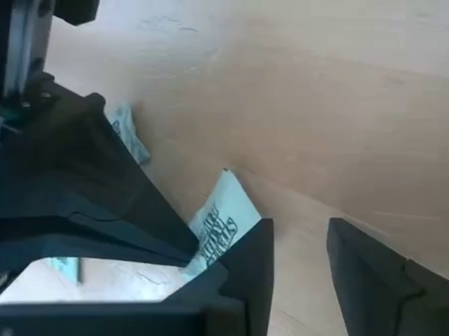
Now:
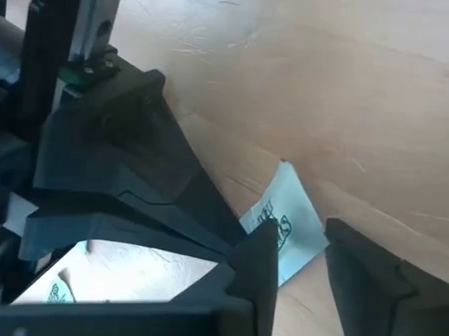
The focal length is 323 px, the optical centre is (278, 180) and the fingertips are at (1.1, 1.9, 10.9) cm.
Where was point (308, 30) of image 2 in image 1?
[263, 49]
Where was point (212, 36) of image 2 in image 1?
[176, 61]
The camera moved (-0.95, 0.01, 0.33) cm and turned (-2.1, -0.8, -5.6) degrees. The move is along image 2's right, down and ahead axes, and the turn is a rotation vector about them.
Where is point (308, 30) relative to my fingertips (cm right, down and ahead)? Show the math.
In image 1: (263, 49)
Lens distortion: small
With the camera's turn undone = (263, 49) rotated by (2.1, 0.8, 5.6) degrees = (281, 34)
Disparity in x = 281 - 308 = -27 px
Pixels from centre = 281 - 278 = 3 px
Depth = (focal length × move right - pixels from centre × move ahead) / disparity = (323 × (-0.95) - 3 × 0.33) / (-27) = (-306.85 - 0.99) / (-27) = -307.84 / (-27) = 11.4 cm
Right of the camera = (x - centre x) × depth / focal length = (308 - 278) × 11.4 / 323 = 1.1 cm
Down from the camera = (y - centre y) × depth / focal length = (30 - 180) × 11.4 / 323 = -5.3 cm
Offset = (right, down, depth) - fingertips = (1.1, -5.3, 11.4) - (1.1, 1.9, 10.9) = (0.0, -7.2, 0.5) cm
Between the fingers? no
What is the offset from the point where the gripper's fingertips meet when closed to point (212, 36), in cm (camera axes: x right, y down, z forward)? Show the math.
In image 1: (176, 61)
Lens distortion: small
With the camera's turn undone = (176, 61) rotated by (2.1, 0.8, 5.6) degrees = (192, 39)
Disparity in x = 192 - 212 = -20 px
Pixels from centre = 192 - 278 = -86 px
Depth = (focal length × move right - pixels from centre × move ahead) / disparity = (323 × (-0.95) - (-86) × 0.33) / (-20) = (-306.85 - (-28.38)) / (-20) = -278.47 / (-20) = 13.9 cm
Right of the camera = (x - centre x) × depth / focal length = (212 - 278) × 13.9 / 323 = -2.8 cm
Down from the camera = (y - centre y) × depth / focal length = (36 - 180) × 13.9 / 323 = -6.2 cm
Offset = (right, down, depth) - fingertips = (-2.8, -6.2, 13.9) - (1.1, 1.9, 10.9) = (-3.9, -8.1, 3.0) cm
Between the fingers? no
